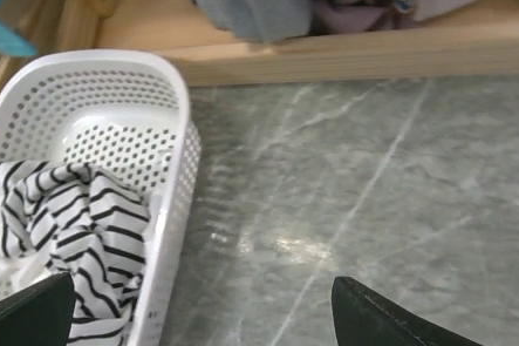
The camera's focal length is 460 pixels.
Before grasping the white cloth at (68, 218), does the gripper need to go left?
yes
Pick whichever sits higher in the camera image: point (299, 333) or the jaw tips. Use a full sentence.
In the camera image, the jaw tips appear higher than point (299, 333).
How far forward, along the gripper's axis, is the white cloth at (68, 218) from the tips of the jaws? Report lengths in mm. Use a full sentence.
Along the tool axis, the white cloth at (68, 218) sits beyond the tool tip by 201 mm.
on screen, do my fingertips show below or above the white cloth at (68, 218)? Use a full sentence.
The fingertips appear below the white cloth at (68, 218) in the picture.
